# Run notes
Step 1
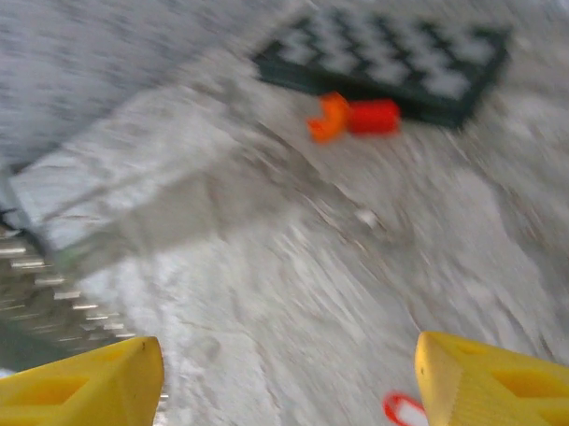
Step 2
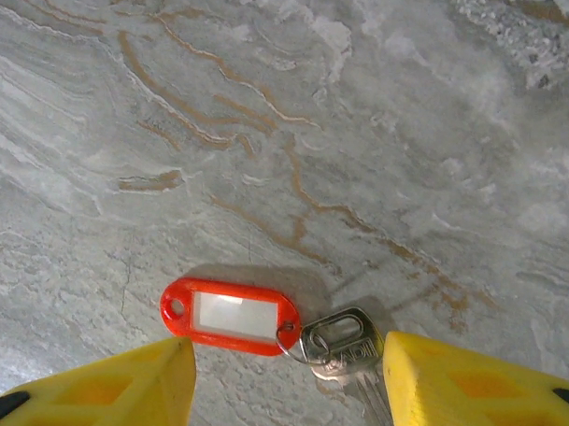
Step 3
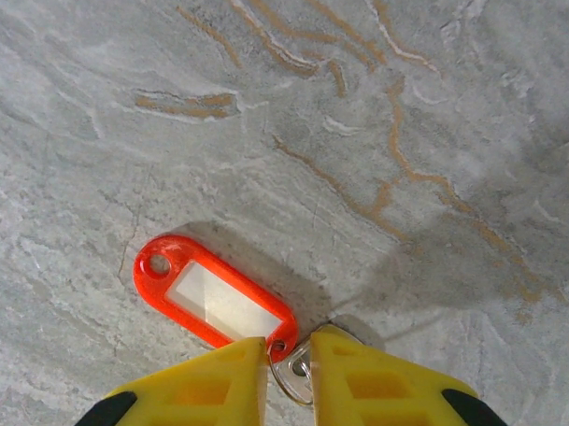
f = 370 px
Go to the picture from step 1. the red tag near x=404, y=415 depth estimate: 11.1 in
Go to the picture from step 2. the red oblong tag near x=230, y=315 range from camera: 4.7 in
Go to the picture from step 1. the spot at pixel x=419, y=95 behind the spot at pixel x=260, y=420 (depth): 5.9 in
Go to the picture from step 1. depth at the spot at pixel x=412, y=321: 12.8 in
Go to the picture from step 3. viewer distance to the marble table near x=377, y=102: 3.4 in
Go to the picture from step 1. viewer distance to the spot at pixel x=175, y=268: 16.5 in
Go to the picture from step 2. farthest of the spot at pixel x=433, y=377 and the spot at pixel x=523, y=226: The spot at pixel x=523, y=226
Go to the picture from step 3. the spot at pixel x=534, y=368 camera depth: 4.1 in
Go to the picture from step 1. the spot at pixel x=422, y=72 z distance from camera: 18.8 in
